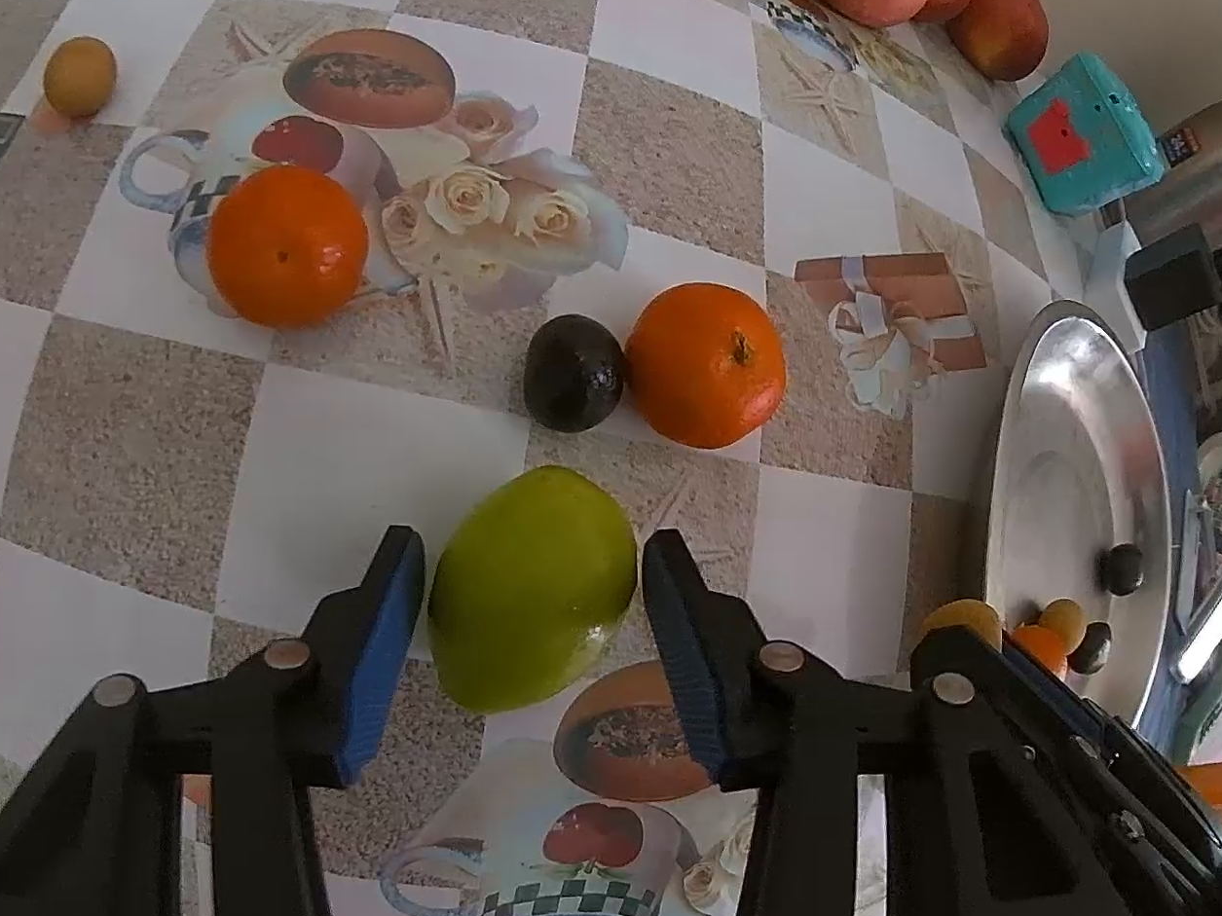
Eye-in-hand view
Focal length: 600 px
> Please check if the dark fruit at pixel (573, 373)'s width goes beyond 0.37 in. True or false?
true
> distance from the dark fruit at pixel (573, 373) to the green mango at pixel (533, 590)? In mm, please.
About 48 mm apart.
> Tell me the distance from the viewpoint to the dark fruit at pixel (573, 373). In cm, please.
I'd estimate 13.0 cm.
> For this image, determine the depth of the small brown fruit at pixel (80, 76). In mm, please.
Depth: 120 mm.
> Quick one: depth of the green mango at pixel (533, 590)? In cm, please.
Roughly 10.4 cm.
